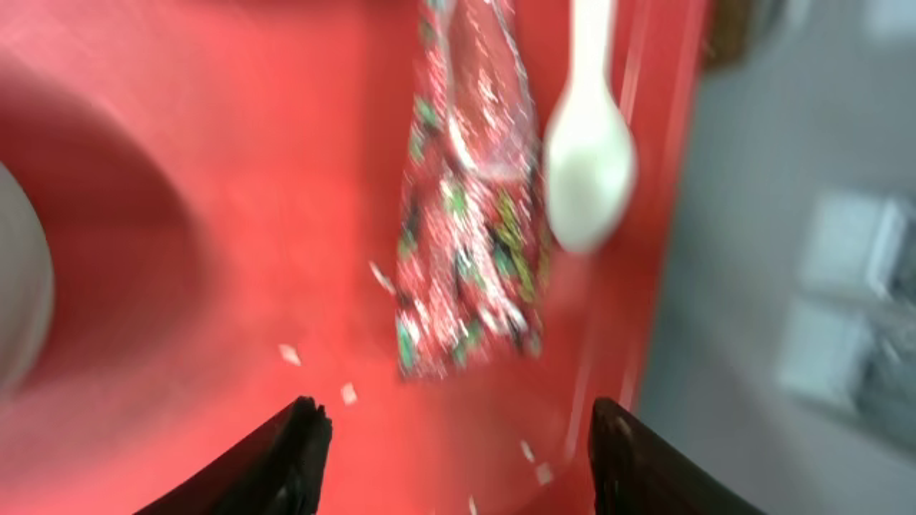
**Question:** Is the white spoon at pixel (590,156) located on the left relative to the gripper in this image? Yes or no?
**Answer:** No.

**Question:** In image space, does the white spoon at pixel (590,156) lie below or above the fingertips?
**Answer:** Above.

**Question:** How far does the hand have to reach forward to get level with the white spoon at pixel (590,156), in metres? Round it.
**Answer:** Around 0.08 metres.

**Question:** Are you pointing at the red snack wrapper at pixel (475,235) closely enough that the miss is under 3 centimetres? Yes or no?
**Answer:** Yes.

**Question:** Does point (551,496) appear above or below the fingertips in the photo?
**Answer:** Below.

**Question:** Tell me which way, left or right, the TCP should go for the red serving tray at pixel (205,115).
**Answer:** Left.

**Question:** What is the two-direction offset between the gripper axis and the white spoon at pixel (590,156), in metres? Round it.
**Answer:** Right by 0.04 metres and up by 0.04 metres.

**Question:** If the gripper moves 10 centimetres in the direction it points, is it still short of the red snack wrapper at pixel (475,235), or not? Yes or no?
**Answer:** No.

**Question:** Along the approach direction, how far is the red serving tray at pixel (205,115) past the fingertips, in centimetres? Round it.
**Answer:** Around 6 centimetres.

